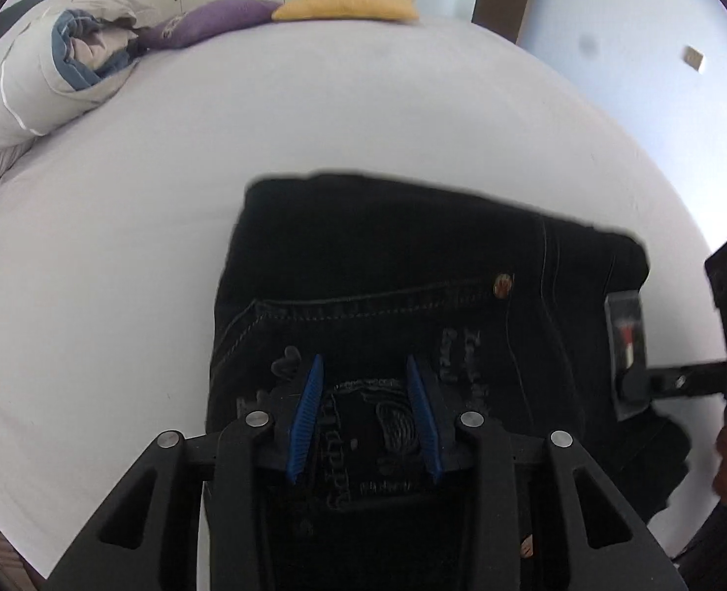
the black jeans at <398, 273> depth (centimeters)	13
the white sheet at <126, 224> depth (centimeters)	19
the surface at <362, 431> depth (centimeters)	11
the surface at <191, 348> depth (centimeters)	15
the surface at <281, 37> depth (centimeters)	45
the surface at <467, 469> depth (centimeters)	6
